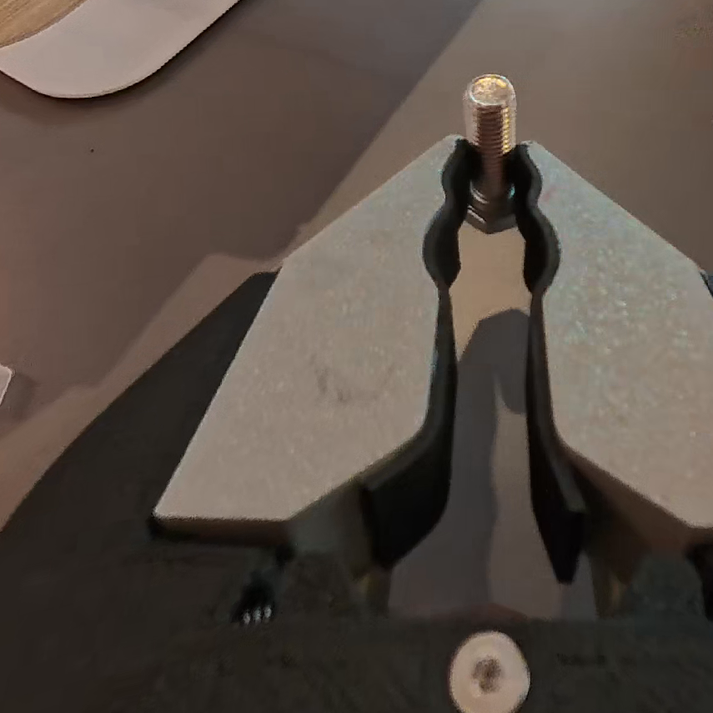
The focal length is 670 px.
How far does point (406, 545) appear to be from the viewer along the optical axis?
0.272ft

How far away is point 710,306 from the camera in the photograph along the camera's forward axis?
0.082m

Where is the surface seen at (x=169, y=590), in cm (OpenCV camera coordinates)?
(-1.5, 1.9, 7.0)

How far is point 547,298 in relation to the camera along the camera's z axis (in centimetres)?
8.8

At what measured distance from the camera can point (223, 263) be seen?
206 mm

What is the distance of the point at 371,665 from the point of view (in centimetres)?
5.8

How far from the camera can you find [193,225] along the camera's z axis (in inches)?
8.40

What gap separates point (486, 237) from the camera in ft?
0.629

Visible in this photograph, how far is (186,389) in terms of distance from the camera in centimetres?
8.6

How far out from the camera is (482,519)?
0.168 meters
